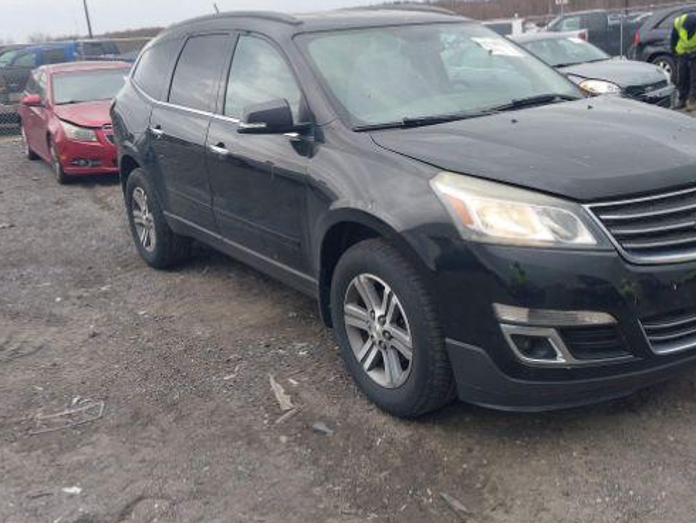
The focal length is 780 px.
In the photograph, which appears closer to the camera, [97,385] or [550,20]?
[97,385]

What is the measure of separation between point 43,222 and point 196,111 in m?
4.12

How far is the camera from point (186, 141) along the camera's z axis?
511 centimetres

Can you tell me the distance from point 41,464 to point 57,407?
579 mm

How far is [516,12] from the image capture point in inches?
1914

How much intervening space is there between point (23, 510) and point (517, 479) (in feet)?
6.56

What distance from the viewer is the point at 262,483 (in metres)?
3.25

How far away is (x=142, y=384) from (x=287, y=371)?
786 millimetres

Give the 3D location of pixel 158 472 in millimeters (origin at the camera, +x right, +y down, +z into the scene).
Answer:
(-816, 908, 3410)

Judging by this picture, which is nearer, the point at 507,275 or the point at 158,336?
the point at 507,275

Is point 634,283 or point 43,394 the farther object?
point 43,394

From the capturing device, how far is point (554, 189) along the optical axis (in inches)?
118

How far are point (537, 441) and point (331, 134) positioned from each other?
172cm

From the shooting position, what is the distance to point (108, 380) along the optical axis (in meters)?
4.38

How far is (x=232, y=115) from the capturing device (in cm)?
465

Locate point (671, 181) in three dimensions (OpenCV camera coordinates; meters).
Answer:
(1.31, -0.32, 3.09)

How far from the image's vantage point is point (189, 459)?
11.4 ft

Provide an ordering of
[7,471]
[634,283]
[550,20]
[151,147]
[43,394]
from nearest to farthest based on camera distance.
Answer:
[634,283]
[7,471]
[43,394]
[151,147]
[550,20]

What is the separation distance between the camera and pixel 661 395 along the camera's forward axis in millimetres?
3574

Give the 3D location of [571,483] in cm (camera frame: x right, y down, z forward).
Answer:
(88, 87, 304)

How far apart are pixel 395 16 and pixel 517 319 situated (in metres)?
2.45

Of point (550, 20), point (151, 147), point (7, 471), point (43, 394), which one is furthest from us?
point (550, 20)

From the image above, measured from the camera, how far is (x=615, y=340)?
9.78ft
